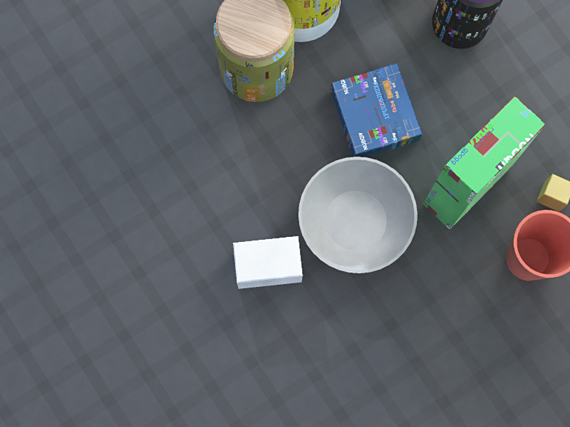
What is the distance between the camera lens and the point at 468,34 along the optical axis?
120.7cm

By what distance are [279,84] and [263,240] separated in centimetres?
17.0

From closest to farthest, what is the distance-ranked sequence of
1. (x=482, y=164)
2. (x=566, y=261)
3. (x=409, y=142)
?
(x=482, y=164) < (x=566, y=261) < (x=409, y=142)

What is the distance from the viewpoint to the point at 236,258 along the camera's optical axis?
1161 mm

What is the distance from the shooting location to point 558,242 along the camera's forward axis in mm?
1172

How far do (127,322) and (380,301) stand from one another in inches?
10.52

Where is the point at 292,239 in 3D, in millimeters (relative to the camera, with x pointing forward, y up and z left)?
(1165, -27, -8)

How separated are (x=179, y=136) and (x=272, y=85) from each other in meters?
0.122

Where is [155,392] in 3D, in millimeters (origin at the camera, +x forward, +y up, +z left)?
(1181, -186, 134)

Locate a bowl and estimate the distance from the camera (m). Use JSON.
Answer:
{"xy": [358, 215], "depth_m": 1.215}

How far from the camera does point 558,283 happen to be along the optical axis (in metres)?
1.205

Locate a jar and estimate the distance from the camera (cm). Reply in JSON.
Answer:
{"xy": [255, 48], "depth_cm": 110.8}

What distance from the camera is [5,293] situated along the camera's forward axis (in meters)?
1.201

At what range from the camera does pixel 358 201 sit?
1.218 meters

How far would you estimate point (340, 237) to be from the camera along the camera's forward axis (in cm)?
121.0

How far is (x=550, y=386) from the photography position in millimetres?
1183

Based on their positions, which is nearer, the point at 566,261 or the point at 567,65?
the point at 566,261

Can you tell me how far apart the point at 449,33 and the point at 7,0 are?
48.9cm

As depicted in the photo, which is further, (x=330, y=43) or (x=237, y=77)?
(x=330, y=43)
